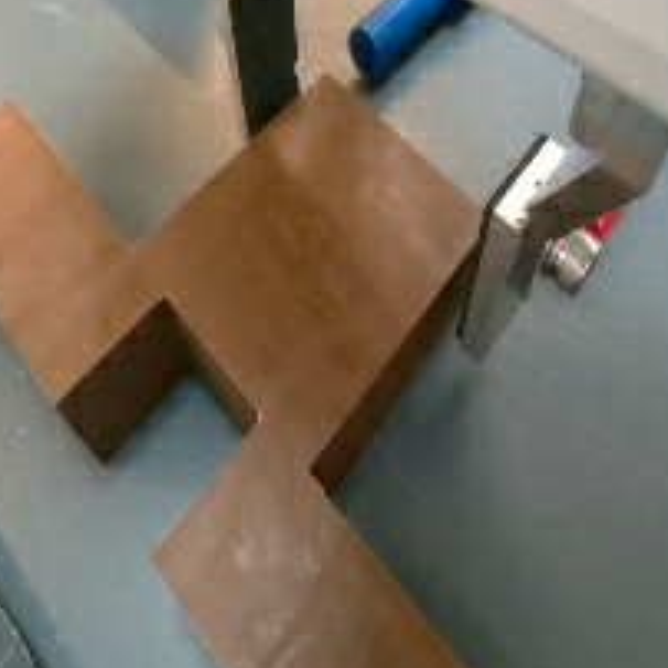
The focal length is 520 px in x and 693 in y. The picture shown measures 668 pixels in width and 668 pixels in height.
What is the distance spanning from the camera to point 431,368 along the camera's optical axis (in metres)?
0.151

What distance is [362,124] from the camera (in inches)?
5.70

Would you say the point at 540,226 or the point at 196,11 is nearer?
the point at 540,226

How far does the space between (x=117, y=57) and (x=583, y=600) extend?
0.678 ft

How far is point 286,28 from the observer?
156 millimetres

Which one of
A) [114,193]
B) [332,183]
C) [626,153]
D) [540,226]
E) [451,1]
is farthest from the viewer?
[451,1]

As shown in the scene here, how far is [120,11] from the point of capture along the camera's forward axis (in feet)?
0.678

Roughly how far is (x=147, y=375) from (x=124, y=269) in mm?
22

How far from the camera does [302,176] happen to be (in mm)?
136

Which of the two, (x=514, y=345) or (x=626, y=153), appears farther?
(x=514, y=345)

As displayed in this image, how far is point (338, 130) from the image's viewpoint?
143 millimetres

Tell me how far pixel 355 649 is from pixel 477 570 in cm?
4.8

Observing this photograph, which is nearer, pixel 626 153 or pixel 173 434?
pixel 626 153

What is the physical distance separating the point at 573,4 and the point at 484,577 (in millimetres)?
102

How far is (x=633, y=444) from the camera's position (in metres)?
0.144

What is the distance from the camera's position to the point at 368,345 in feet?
0.390

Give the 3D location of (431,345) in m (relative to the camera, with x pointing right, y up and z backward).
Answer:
(0.028, -0.002, -0.148)

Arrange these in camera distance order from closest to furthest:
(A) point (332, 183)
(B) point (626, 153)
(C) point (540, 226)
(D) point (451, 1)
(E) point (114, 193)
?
(B) point (626, 153) < (C) point (540, 226) < (A) point (332, 183) < (E) point (114, 193) < (D) point (451, 1)

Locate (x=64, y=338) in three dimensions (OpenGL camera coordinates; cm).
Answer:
(-6.1, -0.1, -11.8)

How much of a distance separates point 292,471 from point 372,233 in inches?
1.97

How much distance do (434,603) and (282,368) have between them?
0.190ft

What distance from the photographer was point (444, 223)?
133mm

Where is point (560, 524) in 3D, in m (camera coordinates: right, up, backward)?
(0.059, -0.037, -0.135)
